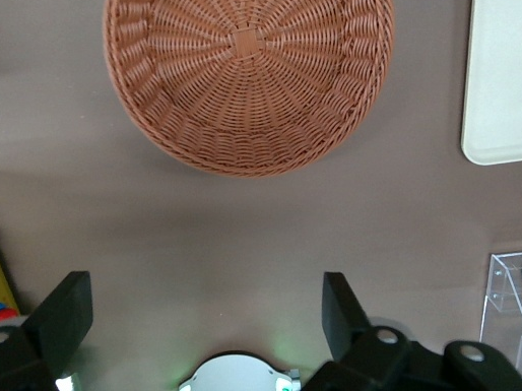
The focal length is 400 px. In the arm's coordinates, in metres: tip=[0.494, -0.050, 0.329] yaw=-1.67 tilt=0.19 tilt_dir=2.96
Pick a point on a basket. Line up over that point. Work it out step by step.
Basket: pixel (249, 12)
Going straight down, the gripper lands at: (230, 101)
Gap right in the picture: about 0.021 m
Gap up in the picture: about 0.099 m
Picture right, in the arm's axes = (cos(yaw), sin(yaw)) = (cos(-1.67), sin(-1.67)) = (-0.099, -0.995)
Picture up, in the arm's axes = (-sin(yaw), cos(yaw)) = (0.995, -0.099)
Move = gap right * picture right + gap up * picture up = 0.021 * (-0.099, -0.995) + 0.099 * (0.995, -0.099) = (0.096, -0.031) m
Target = tip + move = (0.494, -0.050) + (0.096, -0.031) = (0.590, -0.081) m
Length of the move = sqrt(0.096^2 + (-0.031)^2) = 0.101 m
Already lined up (within 0.02 m)? 0.101 >= 0.02, so no
